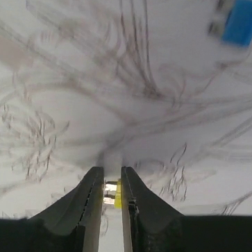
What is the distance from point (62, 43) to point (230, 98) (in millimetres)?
84

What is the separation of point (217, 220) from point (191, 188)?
0.131 m

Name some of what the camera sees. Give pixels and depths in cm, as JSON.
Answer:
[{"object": "tiny yellow fuse", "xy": [112, 192], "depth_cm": 15.4}, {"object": "loose blue fuse", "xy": [240, 20], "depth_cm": 11.9}]

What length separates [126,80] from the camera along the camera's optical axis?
12.8 cm

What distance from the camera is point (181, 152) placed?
14.9 centimetres

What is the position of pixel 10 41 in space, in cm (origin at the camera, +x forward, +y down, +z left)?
(11.6, -3.6, 4.9)

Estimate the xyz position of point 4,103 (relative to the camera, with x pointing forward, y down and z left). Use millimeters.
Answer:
(128, -11, 58)

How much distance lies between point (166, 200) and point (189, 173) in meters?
0.022

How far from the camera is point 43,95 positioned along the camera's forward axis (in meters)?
0.128

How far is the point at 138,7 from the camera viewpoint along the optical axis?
11.5cm

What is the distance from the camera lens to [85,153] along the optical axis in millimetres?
144

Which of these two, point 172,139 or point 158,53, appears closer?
point 158,53

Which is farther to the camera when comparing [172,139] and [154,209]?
[172,139]

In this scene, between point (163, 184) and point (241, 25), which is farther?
point (163, 184)

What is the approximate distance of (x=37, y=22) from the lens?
114mm

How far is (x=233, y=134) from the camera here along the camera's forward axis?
0.147m

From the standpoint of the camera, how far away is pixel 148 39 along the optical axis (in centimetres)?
12.1

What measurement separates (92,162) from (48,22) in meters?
0.072
